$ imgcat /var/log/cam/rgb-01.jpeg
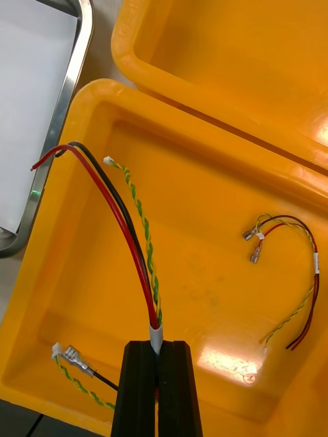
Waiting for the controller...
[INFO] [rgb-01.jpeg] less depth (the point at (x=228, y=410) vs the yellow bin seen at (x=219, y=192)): The yellow bin seen at (x=219, y=192)
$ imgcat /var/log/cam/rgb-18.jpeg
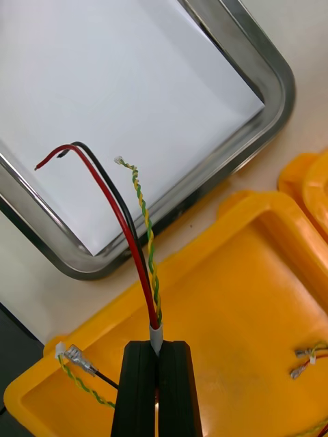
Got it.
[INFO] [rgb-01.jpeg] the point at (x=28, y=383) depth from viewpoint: 26.4 cm
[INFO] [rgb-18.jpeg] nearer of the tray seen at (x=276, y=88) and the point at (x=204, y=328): The tray seen at (x=276, y=88)
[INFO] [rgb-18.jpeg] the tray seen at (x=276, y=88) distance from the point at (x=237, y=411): 33.6 cm
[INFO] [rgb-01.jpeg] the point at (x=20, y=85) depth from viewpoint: 24.8 cm
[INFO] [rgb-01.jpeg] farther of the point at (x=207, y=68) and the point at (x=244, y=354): The point at (x=244, y=354)
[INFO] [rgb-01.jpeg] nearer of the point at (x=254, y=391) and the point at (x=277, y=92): The point at (x=277, y=92)
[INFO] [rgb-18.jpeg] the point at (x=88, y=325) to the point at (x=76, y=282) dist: 7.6 cm
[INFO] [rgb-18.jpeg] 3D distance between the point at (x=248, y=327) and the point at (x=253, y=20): 27.5 cm
